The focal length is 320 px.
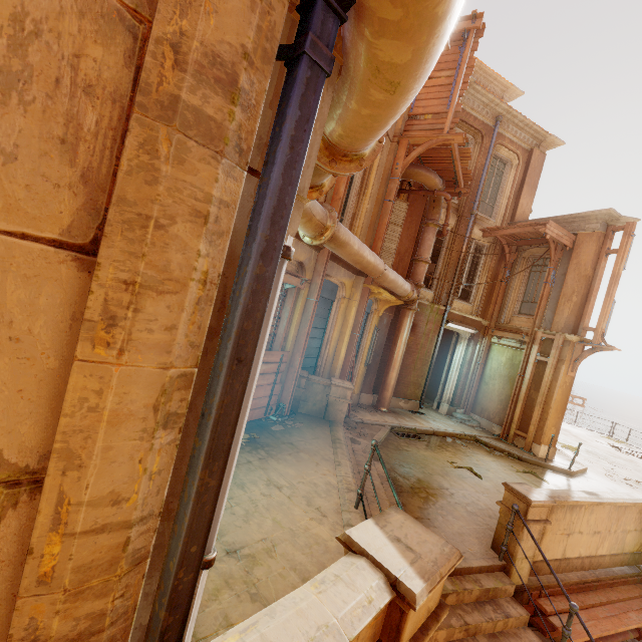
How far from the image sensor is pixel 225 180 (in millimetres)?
1049

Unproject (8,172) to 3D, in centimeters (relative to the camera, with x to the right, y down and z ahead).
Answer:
(-78, -37, 80)

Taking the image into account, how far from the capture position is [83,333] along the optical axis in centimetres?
90

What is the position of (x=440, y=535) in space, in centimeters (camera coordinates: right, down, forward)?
(211, 377, 565)

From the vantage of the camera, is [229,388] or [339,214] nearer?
[229,388]

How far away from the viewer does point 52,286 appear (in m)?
0.90

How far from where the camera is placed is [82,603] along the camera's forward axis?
1.01 m

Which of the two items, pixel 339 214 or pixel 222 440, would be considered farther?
pixel 339 214

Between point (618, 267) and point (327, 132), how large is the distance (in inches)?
520

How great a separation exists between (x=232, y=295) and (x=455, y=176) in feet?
39.3

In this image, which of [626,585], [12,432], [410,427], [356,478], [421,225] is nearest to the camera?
[12,432]

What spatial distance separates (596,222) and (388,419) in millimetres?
10319

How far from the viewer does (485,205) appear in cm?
1420

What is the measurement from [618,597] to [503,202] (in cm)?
1346

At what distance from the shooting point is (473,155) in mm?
13281

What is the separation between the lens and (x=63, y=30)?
0.82 meters

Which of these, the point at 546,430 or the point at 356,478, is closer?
the point at 356,478

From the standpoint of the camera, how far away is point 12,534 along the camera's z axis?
0.95 metres

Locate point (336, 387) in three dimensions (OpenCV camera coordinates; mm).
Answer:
(387, 1661, 7992)

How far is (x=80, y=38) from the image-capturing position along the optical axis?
2.75ft

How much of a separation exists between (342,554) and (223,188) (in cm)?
406

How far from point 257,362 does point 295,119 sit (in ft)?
3.28

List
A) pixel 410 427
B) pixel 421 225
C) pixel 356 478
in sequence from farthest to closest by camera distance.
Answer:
1. pixel 421 225
2. pixel 410 427
3. pixel 356 478
